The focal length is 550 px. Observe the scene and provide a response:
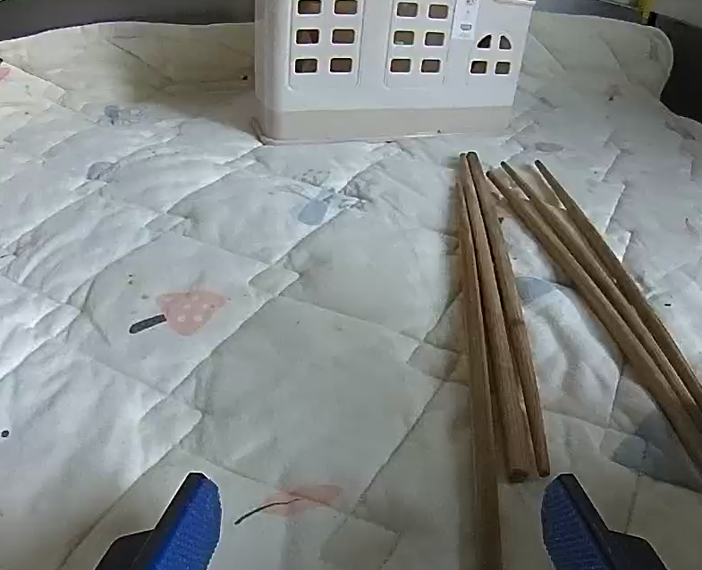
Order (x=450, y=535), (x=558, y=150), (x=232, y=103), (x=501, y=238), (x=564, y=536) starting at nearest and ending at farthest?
(x=564, y=536) → (x=450, y=535) → (x=501, y=238) → (x=558, y=150) → (x=232, y=103)

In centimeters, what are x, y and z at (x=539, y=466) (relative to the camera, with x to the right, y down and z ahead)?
(5.8, 5.5, 15.5)

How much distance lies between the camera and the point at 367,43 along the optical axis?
32.6cm

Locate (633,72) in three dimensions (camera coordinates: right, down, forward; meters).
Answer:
(0.321, -0.255, 0.547)

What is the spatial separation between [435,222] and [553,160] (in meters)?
0.146

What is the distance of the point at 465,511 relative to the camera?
14.3 cm

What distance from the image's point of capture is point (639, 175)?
361 millimetres

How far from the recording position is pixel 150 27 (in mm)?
404

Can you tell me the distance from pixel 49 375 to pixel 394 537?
132 millimetres

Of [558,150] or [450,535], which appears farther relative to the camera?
[558,150]

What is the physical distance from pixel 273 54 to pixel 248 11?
16.0cm

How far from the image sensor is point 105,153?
336 millimetres

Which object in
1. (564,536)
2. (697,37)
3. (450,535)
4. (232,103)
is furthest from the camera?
(697,37)

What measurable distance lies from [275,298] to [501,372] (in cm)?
9.1

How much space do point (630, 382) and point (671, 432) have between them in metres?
0.027

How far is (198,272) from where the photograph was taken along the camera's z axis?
0.748ft

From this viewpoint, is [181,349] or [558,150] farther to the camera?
[558,150]

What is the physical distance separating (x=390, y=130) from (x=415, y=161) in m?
0.044

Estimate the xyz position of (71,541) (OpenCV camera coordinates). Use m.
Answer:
(-0.078, 0.068, 0.125)

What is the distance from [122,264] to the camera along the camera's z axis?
0.762ft

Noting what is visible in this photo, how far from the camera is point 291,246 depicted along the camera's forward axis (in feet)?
0.814

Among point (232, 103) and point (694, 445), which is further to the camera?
point (232, 103)

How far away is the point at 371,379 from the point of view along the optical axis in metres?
0.185
